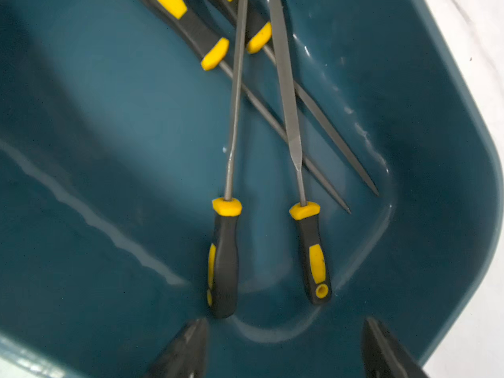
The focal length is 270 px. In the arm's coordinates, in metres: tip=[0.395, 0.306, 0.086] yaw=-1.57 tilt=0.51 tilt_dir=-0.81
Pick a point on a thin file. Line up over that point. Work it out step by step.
Thin file: at (225, 248)
Going straight down, the gripper lands at: (245, 261)
Error right in the picture ≈ -0.014 m
Error up in the picture ≈ 0.014 m
Picture right, in the arm's axes = (cos(yaw), sin(yaw)) = (cos(-1.57), sin(-1.57)) = (0.001, -1.000)
Picture up, in the arm's axes = (-sin(yaw), cos(yaw)) = (1.000, 0.001)
Move = error right × picture right + error up × picture up = -0.014 × (0.001, -1.000) + 0.014 × (1.000, 0.001) = (0.014, 0.014) m
Target = tip + move = (0.395, 0.306) + (0.014, 0.014) = (0.409, 0.320) m
Length of the move = √(0.014² + 0.014²) = 0.01980 m
Lined up before moving (within 0.02 m)? 0.01980 < 0.02, so yes
